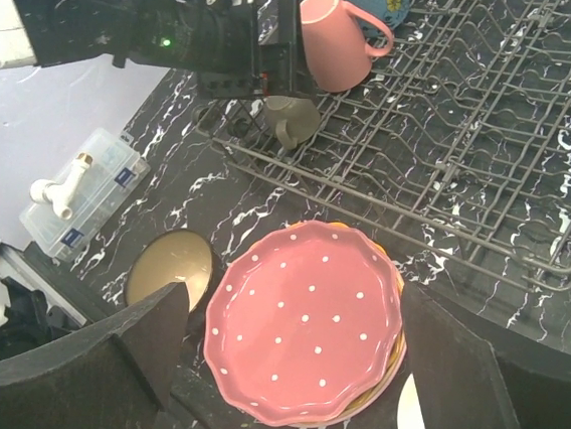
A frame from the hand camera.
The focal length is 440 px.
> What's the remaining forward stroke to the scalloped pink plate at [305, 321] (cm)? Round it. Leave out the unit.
12
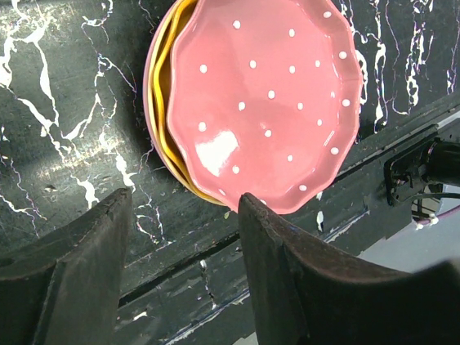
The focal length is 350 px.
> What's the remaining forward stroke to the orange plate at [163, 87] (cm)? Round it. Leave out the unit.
11
